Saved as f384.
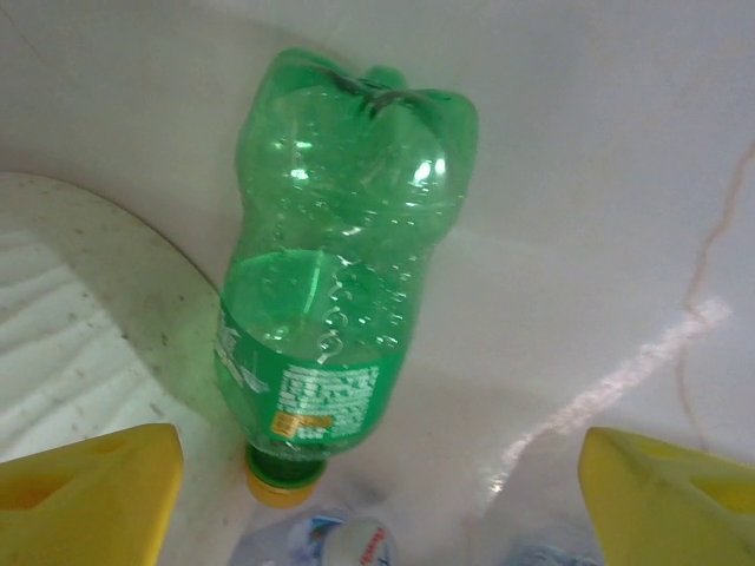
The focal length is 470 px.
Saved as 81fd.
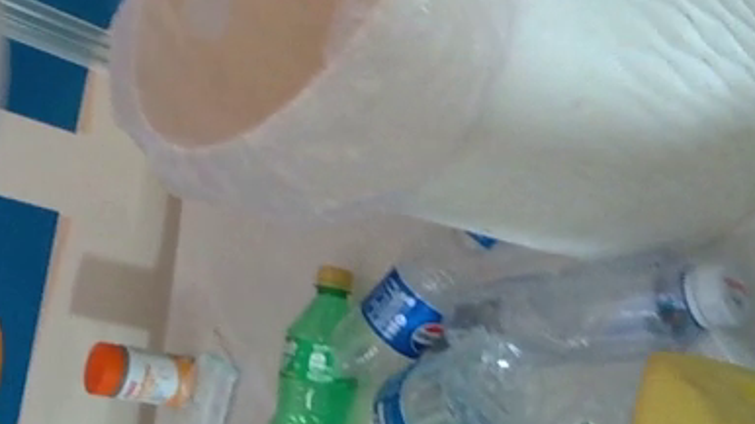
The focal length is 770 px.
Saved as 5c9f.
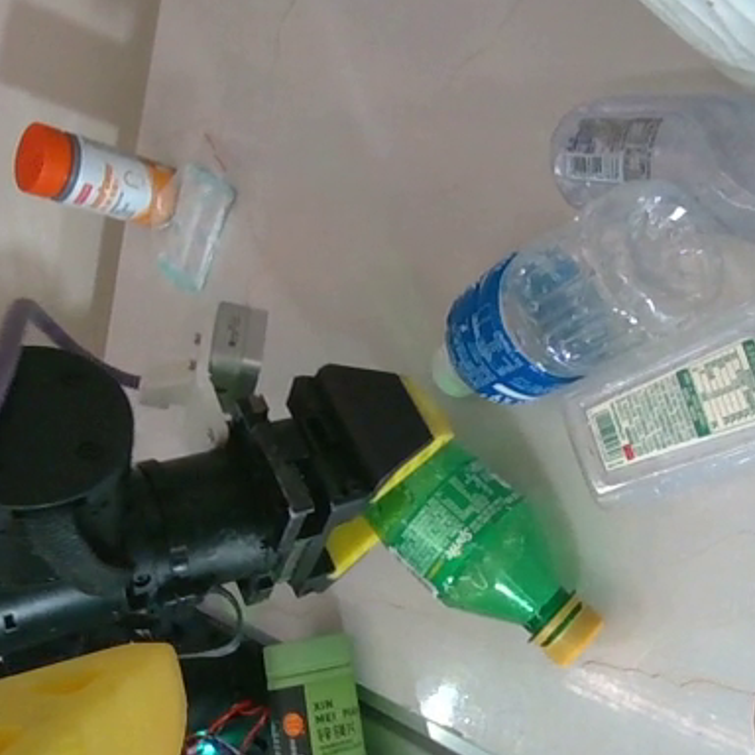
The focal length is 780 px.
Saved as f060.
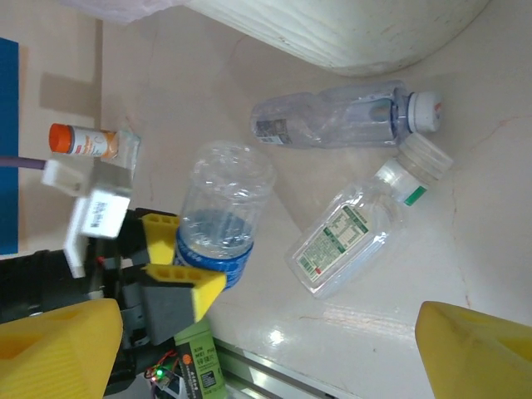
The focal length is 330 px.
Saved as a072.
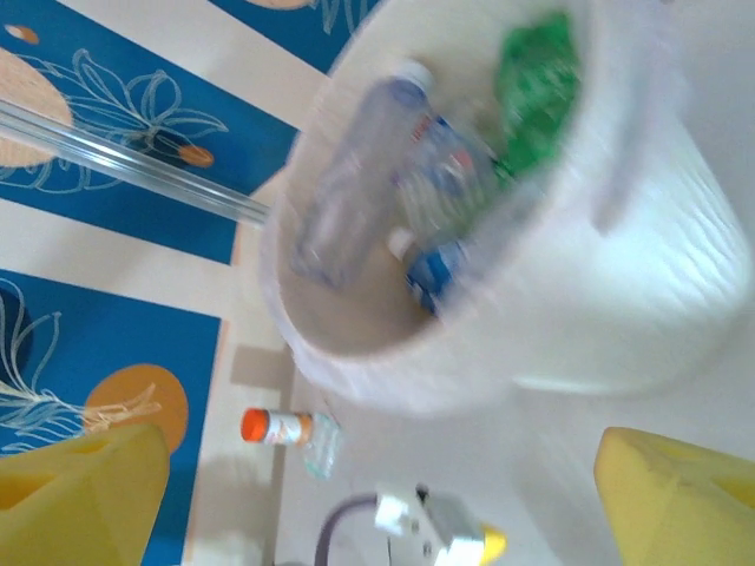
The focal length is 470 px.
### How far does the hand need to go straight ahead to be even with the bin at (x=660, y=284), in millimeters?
159

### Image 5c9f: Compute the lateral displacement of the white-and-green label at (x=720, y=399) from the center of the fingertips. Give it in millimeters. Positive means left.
-92

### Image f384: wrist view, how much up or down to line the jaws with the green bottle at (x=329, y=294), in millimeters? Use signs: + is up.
+15

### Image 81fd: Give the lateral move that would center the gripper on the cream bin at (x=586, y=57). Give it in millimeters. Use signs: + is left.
-112

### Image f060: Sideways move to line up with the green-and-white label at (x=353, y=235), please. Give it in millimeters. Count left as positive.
-70

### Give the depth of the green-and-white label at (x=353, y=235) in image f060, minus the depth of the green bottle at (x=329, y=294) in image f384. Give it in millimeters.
146

